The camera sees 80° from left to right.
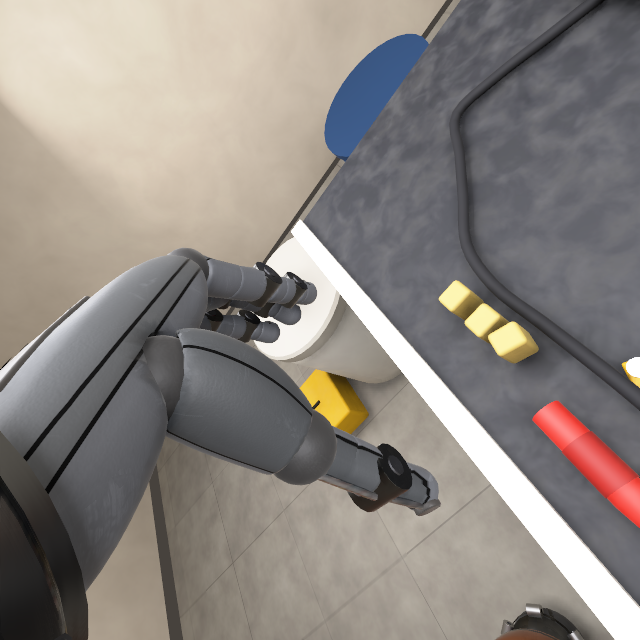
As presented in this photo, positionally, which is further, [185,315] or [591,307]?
[591,307]

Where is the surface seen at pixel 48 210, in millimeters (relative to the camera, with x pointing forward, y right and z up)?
(1803, -1284, 518)

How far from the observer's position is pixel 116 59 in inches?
61.84

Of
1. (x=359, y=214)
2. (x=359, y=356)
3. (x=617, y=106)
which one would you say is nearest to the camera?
(x=617, y=106)

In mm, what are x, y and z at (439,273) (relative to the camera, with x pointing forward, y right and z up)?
(561, 176, 68)

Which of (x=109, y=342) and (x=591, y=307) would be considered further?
(x=591, y=307)

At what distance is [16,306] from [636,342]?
8.278ft

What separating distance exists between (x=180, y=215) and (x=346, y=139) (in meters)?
1.122

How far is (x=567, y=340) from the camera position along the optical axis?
0.410 m

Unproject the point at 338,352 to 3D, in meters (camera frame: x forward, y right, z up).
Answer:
(1.282, 0.062, -0.109)

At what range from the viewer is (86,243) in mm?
1967

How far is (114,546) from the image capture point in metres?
0.063

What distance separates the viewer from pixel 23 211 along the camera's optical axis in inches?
69.44

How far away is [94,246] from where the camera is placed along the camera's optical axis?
199.3 centimetres

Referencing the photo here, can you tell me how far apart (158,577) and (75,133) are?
96.43 inches

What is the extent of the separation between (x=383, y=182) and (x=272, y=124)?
1.549 m

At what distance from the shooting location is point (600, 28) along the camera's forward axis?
1.625 feet

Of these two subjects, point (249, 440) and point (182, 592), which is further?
point (182, 592)

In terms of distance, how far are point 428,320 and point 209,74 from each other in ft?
5.774

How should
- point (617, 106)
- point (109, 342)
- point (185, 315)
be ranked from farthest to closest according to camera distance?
point (617, 106) > point (185, 315) > point (109, 342)

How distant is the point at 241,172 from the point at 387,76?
3.341 ft

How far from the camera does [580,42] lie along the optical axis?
0.509 meters

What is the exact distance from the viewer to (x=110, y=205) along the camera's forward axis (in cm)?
190.3
